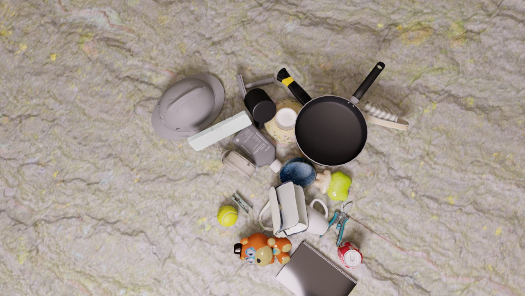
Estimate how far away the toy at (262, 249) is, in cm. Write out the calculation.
Edges: (234, 246), (290, 256)
Actual size ≈ 17.6 cm
Apparent size = sqrt((290 - 234)^2 + (256 - 246)^2) = 57 px
Focal length ≈ 380 px
Depth = focal length * actual size / apparent size = 380 * 17.6 / 57 = 117.3 cm
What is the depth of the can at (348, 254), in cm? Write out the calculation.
Edges: (340, 244), (358, 266)
Actual size ≈ 8.5 cm
Apparent size = sqrt((358 - 340)^2 + (266 - 244)^2) = 28 px
Depth = focal length * actual size / apparent size = 380 * 8.5 / 28 = 115.4 cm
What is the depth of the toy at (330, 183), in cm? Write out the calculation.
Edges: (312, 183), (351, 183)
Actual size ≈ 12.1 cm
Apparent size = 351 - 312 = 39 px
Depth = focal length * actual size / apparent size = 380 * 12.1 / 39 = 117.9 cm
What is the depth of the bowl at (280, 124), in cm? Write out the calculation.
Edges: (284, 99), (284, 144)
Actual size ≈ 14.3 cm
Apparent size = 144 - 99 = 45 px
Depth = focal length * actual size / apparent size = 380 * 14.3 / 45 = 120.8 cm
